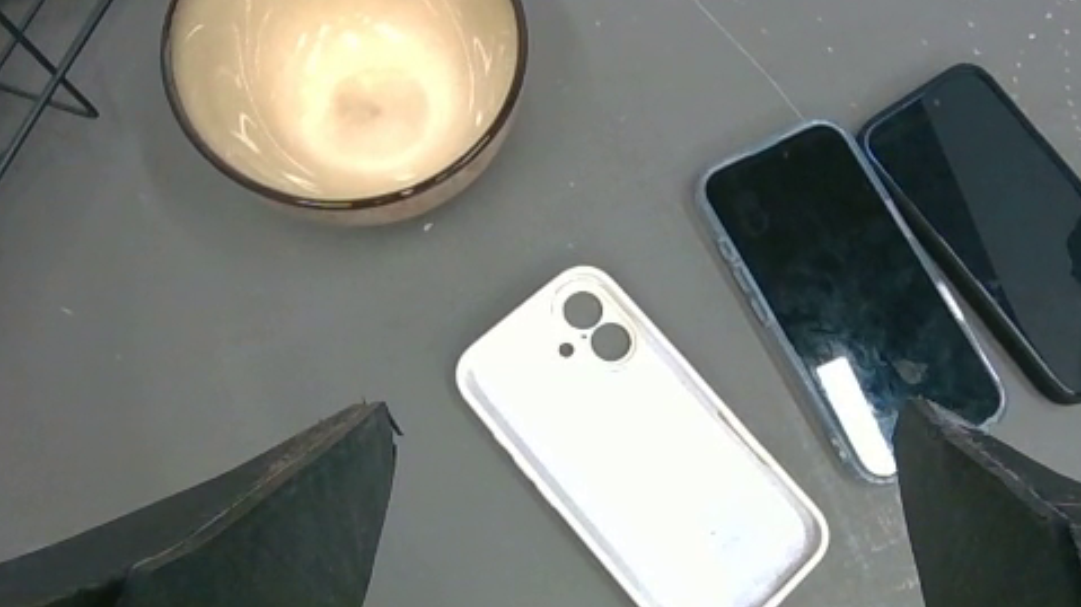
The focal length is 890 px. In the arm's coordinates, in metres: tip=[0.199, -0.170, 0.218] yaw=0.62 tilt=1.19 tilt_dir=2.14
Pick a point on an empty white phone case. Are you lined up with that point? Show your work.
Empty white phone case: at (644, 461)
Spot straight below the gripper: (588, 523)
Error right in the image ≈ 0.022 m
Error up in the image ≈ 0.024 m
Image right, in the arm's axes = (cos(yaw), sin(yaw)) = (cos(0.62), sin(0.62)) = (0.814, 0.581)
Image up, in the arm's axes = (-sin(yaw), cos(yaw)) = (-0.581, 0.814)
Move = error right · image right + error up · image up = 0.022 · (0.814, 0.581) + 0.024 · (-0.581, 0.814) = (0.004, 0.032) m
Target = tip + move = (0.199, -0.170) + (0.004, 0.032) = (0.203, -0.138) m
Length of the move = √(0.004² + 0.032²) = 0.032 m
Lined up (within 0.02 m)? 0.032 ≥ 0.02, so no
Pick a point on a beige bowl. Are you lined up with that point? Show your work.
Beige bowl: at (346, 53)
Spot straight below the gripper: (588, 523)
Error right in the image ≈ -0.105 m
Error up in the image ≈ 0.187 m
Image right, in the arm's axes = (cos(yaw), sin(yaw)) = (cos(0.62), sin(0.62)) = (0.814, 0.581)
Image up, in the arm's axes = (-sin(yaw), cos(yaw)) = (-0.581, 0.814)
Move = error right · image right + error up · image up = -0.105 · (0.814, 0.581) + 0.187 · (-0.581, 0.814) = (-0.194, 0.091) m
Target = tip + move = (0.199, -0.170) + (-0.194, 0.091) = (0.005, -0.079) m
Length of the move = √((-0.194)² + 0.091²) = 0.214 m
Lined up (within 0.02 m)? 0.214 ≥ 0.02, so no
